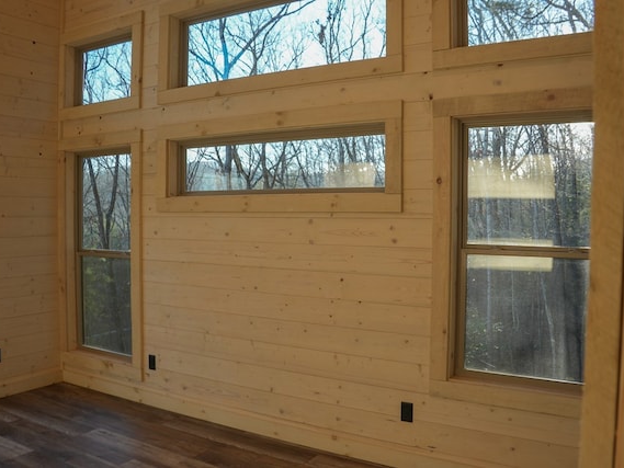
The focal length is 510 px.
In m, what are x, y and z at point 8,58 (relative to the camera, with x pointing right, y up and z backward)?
(-2.35, 1.36, -3.95)

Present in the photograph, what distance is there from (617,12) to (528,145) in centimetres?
206

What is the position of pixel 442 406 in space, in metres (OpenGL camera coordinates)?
(0.69, -0.91, -2.69)

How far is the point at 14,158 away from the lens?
13.1ft

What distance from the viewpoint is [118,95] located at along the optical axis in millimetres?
4073

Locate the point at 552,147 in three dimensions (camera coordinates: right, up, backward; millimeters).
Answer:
(1179, 425, -2514)

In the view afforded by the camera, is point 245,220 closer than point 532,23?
No

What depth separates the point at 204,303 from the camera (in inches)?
138

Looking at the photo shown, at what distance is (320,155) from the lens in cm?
313

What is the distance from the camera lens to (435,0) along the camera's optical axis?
2662 millimetres

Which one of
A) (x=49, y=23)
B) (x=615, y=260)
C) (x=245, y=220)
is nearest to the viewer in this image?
(x=615, y=260)

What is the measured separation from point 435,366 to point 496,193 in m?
0.96

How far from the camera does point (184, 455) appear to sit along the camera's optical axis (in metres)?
3.00

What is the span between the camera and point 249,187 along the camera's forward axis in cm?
341

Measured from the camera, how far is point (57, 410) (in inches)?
146

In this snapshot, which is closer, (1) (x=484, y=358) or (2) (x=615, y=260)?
(2) (x=615, y=260)

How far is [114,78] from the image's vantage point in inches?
162

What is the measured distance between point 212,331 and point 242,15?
2.15 m

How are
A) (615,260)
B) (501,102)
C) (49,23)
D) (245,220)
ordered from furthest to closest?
(49,23) > (245,220) > (501,102) > (615,260)

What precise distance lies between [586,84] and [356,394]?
1.97 meters

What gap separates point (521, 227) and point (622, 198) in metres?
2.09

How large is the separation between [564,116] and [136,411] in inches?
131

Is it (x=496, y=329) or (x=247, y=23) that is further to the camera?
(x=247, y=23)
